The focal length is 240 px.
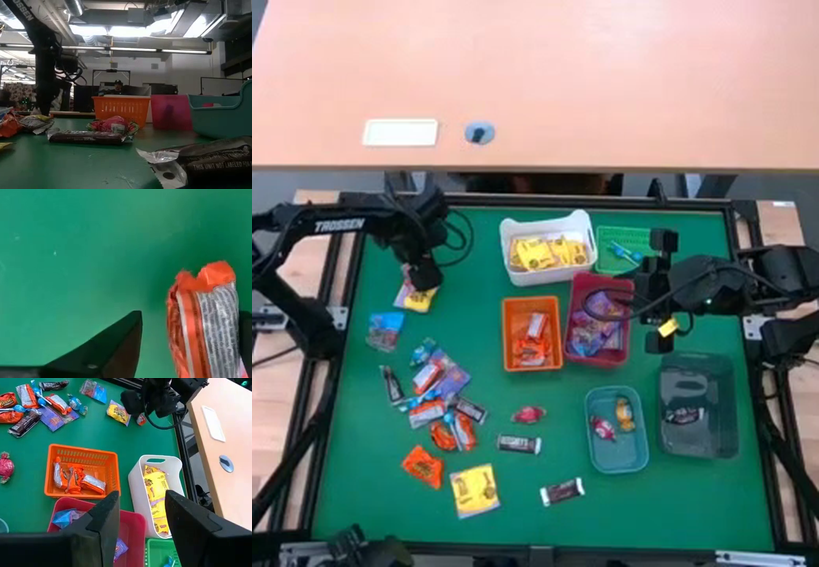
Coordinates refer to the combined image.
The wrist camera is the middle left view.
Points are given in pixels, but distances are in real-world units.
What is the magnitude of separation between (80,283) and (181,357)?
6.4 centimetres

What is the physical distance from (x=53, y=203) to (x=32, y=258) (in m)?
0.032

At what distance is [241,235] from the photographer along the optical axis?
0.317 ft

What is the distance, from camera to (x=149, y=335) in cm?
12.4

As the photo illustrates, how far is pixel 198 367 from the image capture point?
9.3 cm

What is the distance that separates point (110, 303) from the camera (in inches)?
4.94

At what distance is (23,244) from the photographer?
132 mm

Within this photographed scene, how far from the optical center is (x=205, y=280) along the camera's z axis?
3.81 inches

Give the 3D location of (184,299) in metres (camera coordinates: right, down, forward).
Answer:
(0.025, 0.007, 0.097)

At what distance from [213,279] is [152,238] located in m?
0.035

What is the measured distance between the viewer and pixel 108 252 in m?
0.118

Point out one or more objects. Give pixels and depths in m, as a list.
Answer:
- orange candy [206,333]: 0.092 m

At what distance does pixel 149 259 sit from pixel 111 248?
19mm

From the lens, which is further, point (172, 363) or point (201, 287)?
point (172, 363)

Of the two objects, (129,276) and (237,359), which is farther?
(129,276)

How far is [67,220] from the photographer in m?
0.121

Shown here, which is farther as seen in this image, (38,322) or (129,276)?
(38,322)

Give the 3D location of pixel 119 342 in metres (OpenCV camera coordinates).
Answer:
(-0.002, 0.019, 0.076)
